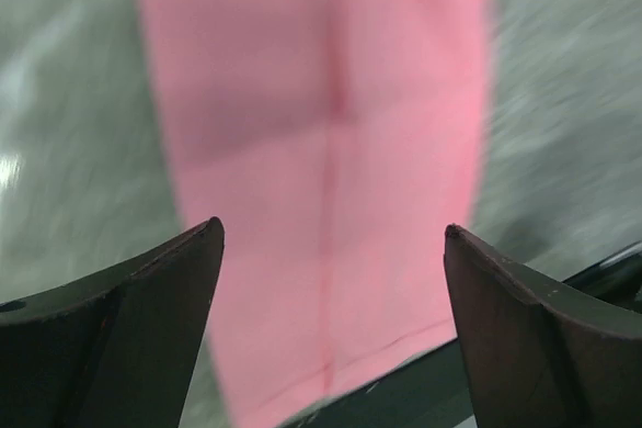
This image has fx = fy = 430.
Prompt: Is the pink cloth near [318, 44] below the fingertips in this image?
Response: No.

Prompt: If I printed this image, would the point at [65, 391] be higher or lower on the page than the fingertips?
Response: In the image, the point at [65, 391] appears lower than the fingertips.

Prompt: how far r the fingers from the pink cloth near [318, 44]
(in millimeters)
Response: It's 117 mm.

